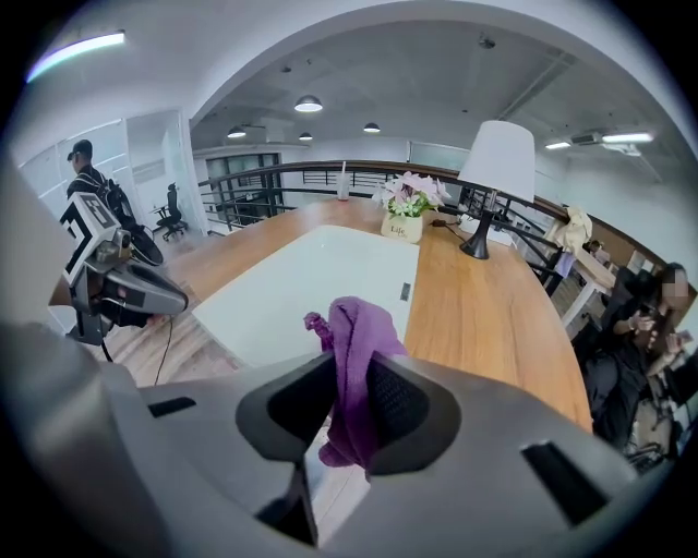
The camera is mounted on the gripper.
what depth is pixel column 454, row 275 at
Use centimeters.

34.3 cm.

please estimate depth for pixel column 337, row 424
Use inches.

The depth is 3.7 in.

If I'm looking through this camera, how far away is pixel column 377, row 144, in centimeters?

I'd say 472.6 cm.

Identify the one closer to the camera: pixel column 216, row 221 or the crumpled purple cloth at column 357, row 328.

I'd say the crumpled purple cloth at column 357, row 328.

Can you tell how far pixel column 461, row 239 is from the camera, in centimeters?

It's 52.1 cm away.

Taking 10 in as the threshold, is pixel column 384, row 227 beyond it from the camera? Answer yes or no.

yes

